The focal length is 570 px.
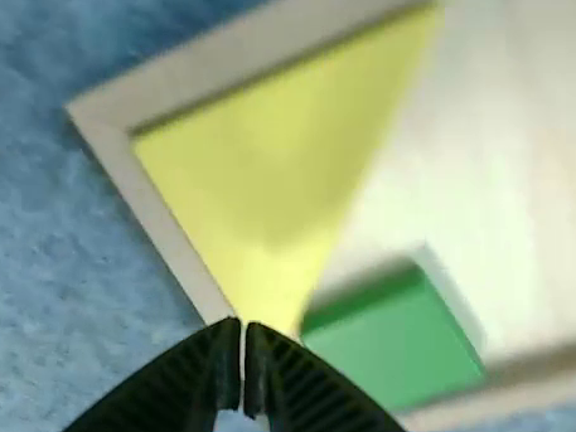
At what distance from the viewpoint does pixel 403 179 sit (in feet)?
0.425

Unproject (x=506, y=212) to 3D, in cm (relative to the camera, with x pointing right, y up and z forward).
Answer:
(5.0, 0.1, 13.3)

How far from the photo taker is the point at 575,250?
13.6 cm

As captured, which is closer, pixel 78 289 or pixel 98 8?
pixel 98 8

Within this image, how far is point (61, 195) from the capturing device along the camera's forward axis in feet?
0.456

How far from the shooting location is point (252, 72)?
114mm

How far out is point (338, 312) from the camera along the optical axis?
14.5cm

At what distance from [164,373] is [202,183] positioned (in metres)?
0.045

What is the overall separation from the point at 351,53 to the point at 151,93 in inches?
1.62

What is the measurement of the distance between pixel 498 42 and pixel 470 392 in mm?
94

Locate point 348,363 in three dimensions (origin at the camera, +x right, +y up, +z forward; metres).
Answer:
(0.016, -0.039, 0.150)

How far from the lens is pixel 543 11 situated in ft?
0.365

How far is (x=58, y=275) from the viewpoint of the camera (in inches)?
5.94

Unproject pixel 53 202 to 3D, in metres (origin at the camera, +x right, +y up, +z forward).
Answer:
(-0.058, 0.003, 0.140)

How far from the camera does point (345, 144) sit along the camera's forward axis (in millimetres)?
120

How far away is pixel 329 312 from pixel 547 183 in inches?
2.36

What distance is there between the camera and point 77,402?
0.176m

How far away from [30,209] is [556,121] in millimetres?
123

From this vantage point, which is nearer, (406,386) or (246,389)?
(246,389)

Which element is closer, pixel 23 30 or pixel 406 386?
pixel 23 30

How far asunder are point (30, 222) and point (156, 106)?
0.052m
